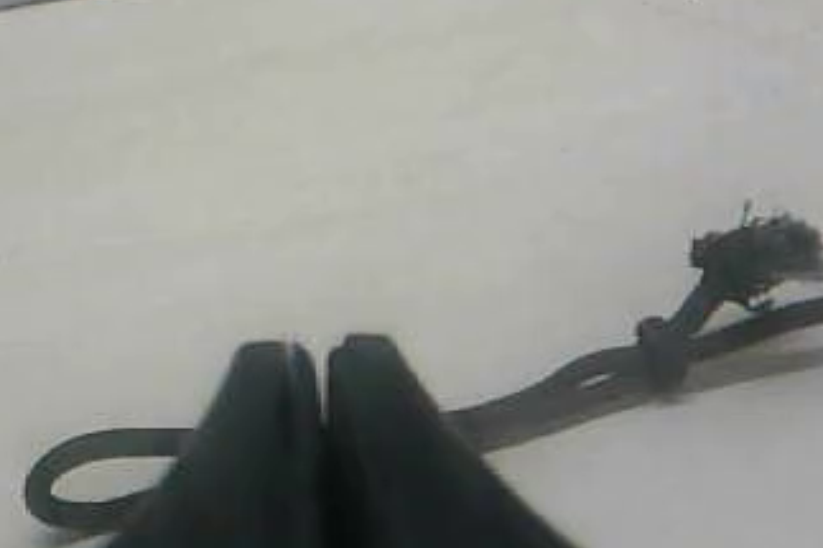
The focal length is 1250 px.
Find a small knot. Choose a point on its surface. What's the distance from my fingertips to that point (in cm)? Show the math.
Where the fingertips would meet: at (328, 486), depth ~ 12.0 cm
Small knot: at (663, 347), depth ~ 37.4 cm
Forward = object depth - fingertip depth = 37.4 - 12.0 = 25.4 cm
Right of the fingertips ~ 10.3 cm
Down from the fingertips ~ 2.6 cm
Total distance = sqrt(forward**2 + right**2 + down**2) = sqrt(25.4**2 + 10.3**2 + 2.6**2) = 27.5 cm
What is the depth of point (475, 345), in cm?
39.8
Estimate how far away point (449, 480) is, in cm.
8.6
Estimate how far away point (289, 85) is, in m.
0.56
